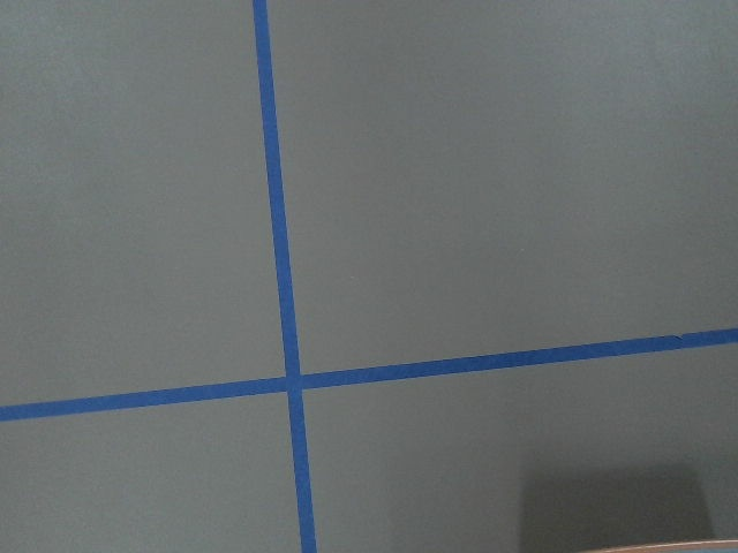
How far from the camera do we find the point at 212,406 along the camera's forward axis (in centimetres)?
37.0

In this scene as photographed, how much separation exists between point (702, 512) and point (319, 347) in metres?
0.284

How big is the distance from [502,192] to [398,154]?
0.078 metres

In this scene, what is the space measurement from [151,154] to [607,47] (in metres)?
0.338

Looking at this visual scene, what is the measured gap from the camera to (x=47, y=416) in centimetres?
37.1

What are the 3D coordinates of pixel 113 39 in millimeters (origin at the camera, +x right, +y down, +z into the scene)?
(-187, -175, 390)

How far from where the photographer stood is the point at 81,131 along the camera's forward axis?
1.265ft

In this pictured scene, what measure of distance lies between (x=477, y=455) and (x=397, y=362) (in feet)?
0.275

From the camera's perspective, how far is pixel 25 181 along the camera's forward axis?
15.09 inches

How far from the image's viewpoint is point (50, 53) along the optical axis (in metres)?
0.390

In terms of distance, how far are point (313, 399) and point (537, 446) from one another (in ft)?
0.517

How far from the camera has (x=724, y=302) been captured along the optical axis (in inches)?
14.68

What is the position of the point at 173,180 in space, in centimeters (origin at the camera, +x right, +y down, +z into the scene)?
(-13.9, -7.0, 38.2)

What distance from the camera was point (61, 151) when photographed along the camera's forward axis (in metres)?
0.385

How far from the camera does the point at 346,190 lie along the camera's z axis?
380mm

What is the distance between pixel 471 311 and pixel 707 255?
17.1 cm

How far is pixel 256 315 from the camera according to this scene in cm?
37.5

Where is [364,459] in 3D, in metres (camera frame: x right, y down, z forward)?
(-0.003, 0.124, 0.367)
